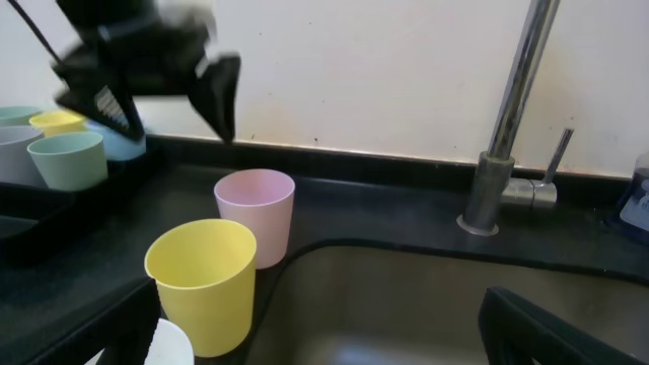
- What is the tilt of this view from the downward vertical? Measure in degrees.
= 61
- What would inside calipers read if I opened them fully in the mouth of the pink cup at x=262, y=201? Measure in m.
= 0.07
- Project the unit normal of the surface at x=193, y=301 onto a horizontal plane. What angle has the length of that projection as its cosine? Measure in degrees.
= 1
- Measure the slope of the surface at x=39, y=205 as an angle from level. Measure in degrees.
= 87
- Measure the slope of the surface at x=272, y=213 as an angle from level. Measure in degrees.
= 83
